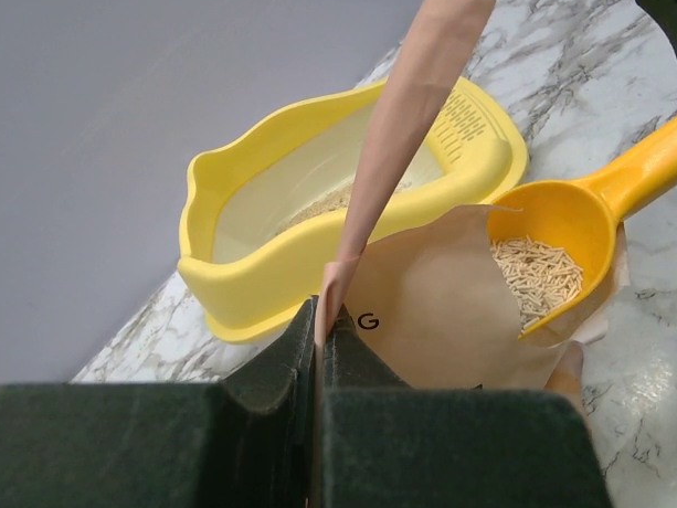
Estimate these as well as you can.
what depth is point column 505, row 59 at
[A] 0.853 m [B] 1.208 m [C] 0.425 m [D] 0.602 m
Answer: [D] 0.602 m
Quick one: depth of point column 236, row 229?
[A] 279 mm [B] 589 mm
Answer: [B] 589 mm
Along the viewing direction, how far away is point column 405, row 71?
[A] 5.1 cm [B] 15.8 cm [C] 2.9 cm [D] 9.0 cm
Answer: [D] 9.0 cm
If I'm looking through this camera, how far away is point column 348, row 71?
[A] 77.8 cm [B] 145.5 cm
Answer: [A] 77.8 cm
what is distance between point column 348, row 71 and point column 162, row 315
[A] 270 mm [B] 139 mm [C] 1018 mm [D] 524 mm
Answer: [D] 524 mm
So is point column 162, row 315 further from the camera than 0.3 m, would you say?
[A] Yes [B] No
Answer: [A] Yes
